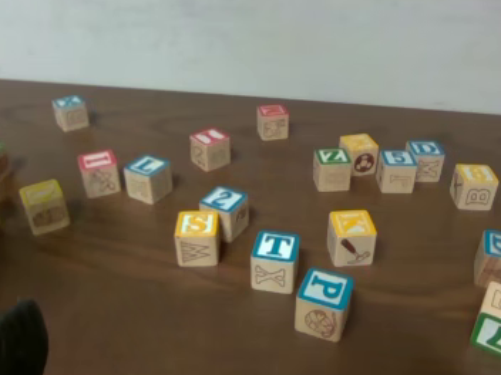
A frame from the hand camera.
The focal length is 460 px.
Operator: How far forward along the gripper's pointing direction does the green-bordered cube at <330, 158> sit relative to the gripper's fingertips? Answer in a sentence.
Robot: I'd say 318 mm.
Operator: How distant is the paler cube at <227, 202> from the gripper fingertips? Answer in a sentence.
Robot: The gap is 271 mm.
Operator: Is the green-bordered cube at <330, 158> leftwards compared to the claw?
Robot: Nope
Operator: Which direction and how far sideways to align the fingertips with the block at <325, 293>? Answer in a sentence.
Robot: I'd say 30 mm to the right.
Operator: Along the tool's pointing axis, how far past the tip is the block at <325, 293>? Tell me briefly.
Robot: The block at <325, 293>: 154 mm.
